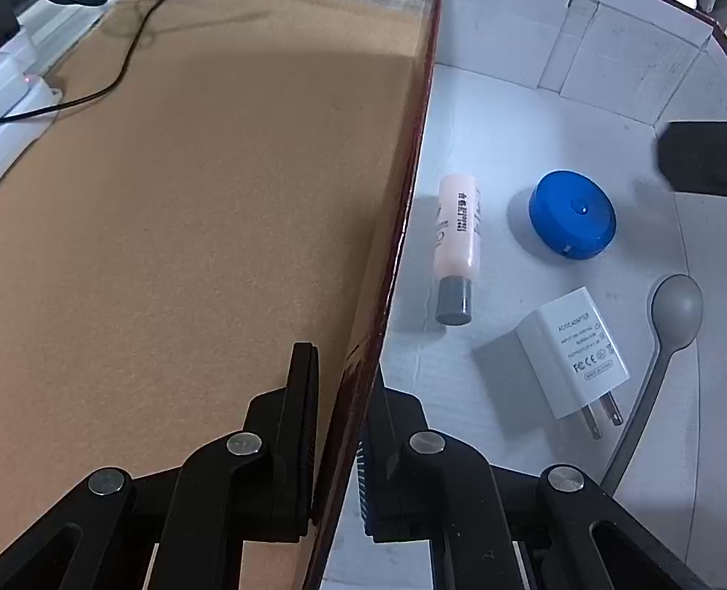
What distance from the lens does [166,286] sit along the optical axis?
0.627ft

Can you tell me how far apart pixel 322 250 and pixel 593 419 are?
147mm

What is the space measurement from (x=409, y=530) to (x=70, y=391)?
16.5 centimetres

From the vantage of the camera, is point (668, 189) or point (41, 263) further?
point (668, 189)

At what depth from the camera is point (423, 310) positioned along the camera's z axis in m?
0.196

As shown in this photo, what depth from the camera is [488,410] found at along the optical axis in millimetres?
180

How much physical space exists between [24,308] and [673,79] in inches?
16.38

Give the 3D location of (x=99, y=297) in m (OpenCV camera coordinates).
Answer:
(-0.123, 0.004, 0.185)

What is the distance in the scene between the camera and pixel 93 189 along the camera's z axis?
0.684 feet

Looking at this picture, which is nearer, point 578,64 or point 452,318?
point 452,318

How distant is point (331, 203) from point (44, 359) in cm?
16.0

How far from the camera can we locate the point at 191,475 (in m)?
0.072

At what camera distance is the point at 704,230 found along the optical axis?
205 millimetres

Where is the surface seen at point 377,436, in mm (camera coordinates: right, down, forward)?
(3, 28, 86)

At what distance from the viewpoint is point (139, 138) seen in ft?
0.740

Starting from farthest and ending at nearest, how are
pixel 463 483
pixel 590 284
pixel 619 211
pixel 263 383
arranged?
pixel 619 211 > pixel 590 284 > pixel 263 383 > pixel 463 483

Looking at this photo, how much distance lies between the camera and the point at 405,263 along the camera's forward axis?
0.204 meters

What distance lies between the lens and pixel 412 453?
80 millimetres

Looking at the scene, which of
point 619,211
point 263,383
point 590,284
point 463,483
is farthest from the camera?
point 619,211

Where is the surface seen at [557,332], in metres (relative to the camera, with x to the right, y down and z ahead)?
(0.079, 0.017, 0.171)

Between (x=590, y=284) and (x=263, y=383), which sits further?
(x=590, y=284)

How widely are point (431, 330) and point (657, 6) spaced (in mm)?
235

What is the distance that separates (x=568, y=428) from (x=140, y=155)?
0.258 m
